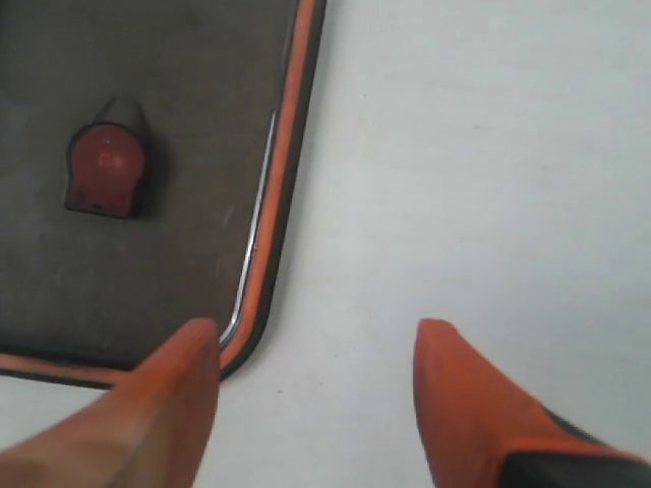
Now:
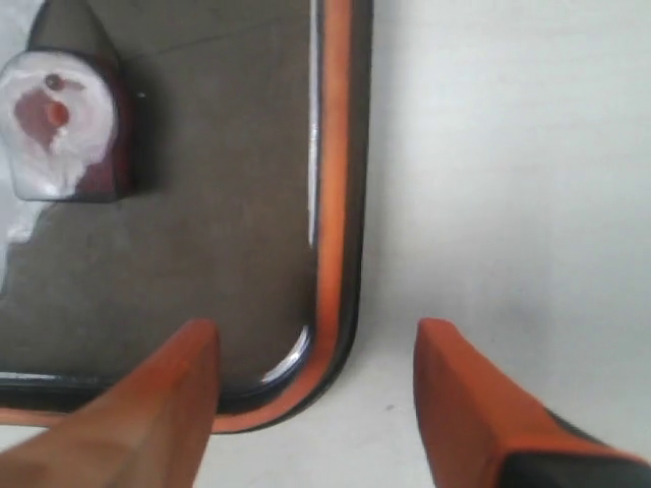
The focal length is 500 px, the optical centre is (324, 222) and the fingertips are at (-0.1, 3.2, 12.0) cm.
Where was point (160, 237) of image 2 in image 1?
[148, 248]
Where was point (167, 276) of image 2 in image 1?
[147, 275]
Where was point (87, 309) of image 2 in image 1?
[83, 292]
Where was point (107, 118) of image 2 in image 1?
[138, 167]
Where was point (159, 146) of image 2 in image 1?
[161, 191]
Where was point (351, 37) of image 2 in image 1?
[290, 144]
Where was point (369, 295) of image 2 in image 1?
[278, 300]
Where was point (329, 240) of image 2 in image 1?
[259, 257]
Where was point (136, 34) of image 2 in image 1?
[164, 125]
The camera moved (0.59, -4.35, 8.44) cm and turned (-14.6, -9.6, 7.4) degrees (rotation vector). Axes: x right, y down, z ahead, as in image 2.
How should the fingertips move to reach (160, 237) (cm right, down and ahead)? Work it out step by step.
In image 1: (148, 248)
Lens distortion: small
Without the rotation = (148, 248) rotated by (14.6, 9.6, -7.4) degrees = (233, 138)
Shift in y = 138 - 237 = -99 px
Pixels from centre = 138 - 222 = -84 px
Depth = (focal length × move down - pixels from centre × move ahead) / shift = (500 × (-4.35) - (-84) × 8.44) / (-99) = (-2175 - (-708.96)) / (-99) = -1466.04 / (-99) = 14.8 cm
Right of the camera = (x - centre x) × depth / focal length = (160 - 324) × 14.8 / 500 = -4.9 cm
Down from the camera = (y - centre y) × depth / focal length = (237 - 222) × 14.8 / 500 = 0.4 cm
From the fingertips = (right, down, depth) - fingertips = (-4.9, 0.4, 14.8) - (-0.1, 3.2, 12.0) = (-4.8, -2.8, 2.8) cm
Would closing now pinch that exact spot? no
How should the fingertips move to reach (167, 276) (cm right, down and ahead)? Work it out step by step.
In image 1: (147, 275)
Lens distortion: small
Without the rotation = (147, 275) rotated by (14.6, 9.6, -7.4) degrees = (237, 164)
Shift in y = 164 - 276 = -112 px
Pixels from centre = 164 - 222 = -58 px
Depth = (focal length × move down - pixels from centre × move ahead) / shift = (500 × (-4.35) - (-58) × 8.44) / (-112) = (-2175 - (-489.52)) / (-112) = -1685.48 / (-112) = 15.0 cm
Right of the camera = (x - centre x) × depth / focal length = (167 - 324) × 15.0 / 500 = -4.7 cm
Down from the camera = (y - centre y) × depth / focal length = (276 - 222) × 15.0 / 500 = 1.6 cm
From the fingertips = (right, down, depth) - fingertips = (-4.7, 1.6, 15.0) - (-0.1, 3.2, 12.0) = (-4.6, -1.6, 3.0) cm
Would closing now pinch that exact spot? no
